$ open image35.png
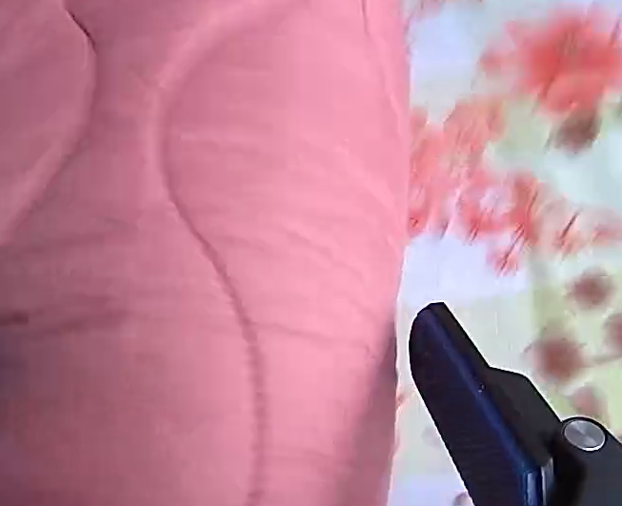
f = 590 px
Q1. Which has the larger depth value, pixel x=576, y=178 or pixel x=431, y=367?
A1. pixel x=576, y=178

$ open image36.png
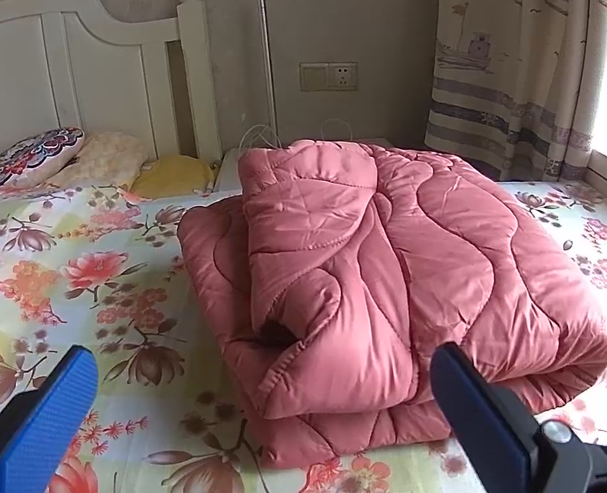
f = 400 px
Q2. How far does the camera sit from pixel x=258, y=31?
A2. about 1.061 metres

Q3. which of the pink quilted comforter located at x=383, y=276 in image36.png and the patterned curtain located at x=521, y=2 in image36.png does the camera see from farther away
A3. the patterned curtain

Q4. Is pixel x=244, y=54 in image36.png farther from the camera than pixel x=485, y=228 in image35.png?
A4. yep

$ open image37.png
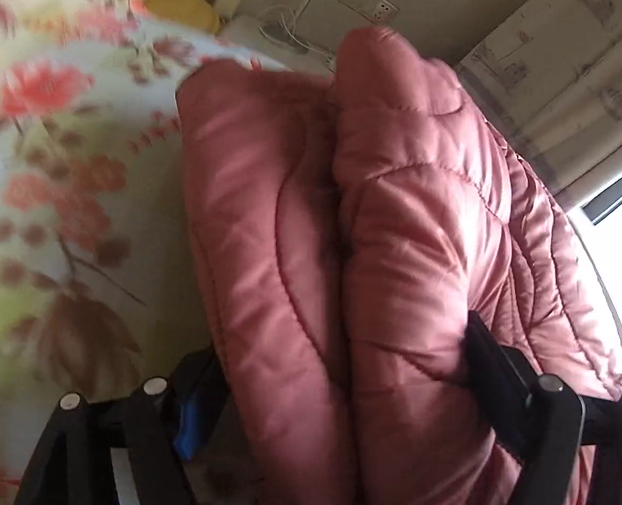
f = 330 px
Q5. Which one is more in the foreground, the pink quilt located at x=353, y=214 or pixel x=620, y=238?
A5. the pink quilt located at x=353, y=214

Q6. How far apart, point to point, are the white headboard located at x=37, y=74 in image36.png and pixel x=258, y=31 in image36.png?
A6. about 0.726 metres

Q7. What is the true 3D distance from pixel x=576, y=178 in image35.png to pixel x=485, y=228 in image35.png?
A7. about 0.036 metres

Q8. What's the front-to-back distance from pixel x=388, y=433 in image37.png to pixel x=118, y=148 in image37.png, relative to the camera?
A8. about 0.088 metres

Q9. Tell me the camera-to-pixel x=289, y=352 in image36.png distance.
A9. about 0.173 metres

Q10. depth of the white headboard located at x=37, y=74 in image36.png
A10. about 0.998 metres

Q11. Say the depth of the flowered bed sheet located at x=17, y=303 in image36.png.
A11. about 0.345 metres

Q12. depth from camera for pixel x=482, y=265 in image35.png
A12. about 0.175 metres

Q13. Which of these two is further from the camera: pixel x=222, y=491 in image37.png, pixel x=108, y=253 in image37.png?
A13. pixel x=108, y=253 in image37.png

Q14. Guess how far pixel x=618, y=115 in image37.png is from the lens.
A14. about 0.401 metres

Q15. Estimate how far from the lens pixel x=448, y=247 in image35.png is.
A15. about 0.183 metres

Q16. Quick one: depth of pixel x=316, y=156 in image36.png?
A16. about 0.321 metres

